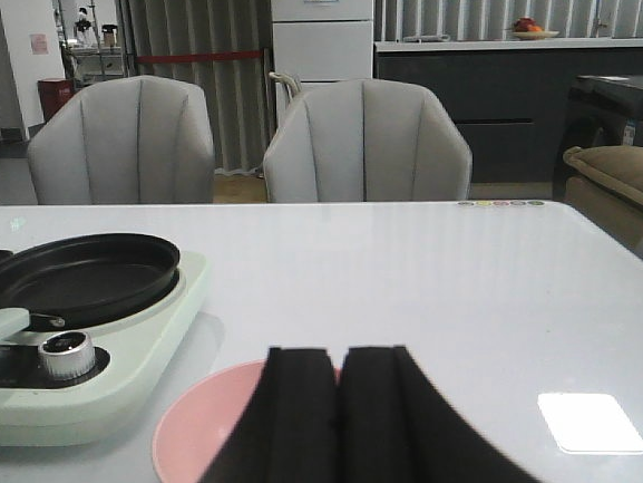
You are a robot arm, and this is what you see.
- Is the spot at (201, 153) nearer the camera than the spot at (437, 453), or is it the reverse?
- The spot at (437, 453).
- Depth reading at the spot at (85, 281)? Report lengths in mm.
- 518 mm.
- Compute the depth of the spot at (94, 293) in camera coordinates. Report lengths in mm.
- 496 mm.
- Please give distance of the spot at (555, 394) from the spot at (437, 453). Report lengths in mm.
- 403 mm.
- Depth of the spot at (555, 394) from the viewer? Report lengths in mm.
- 434 mm.
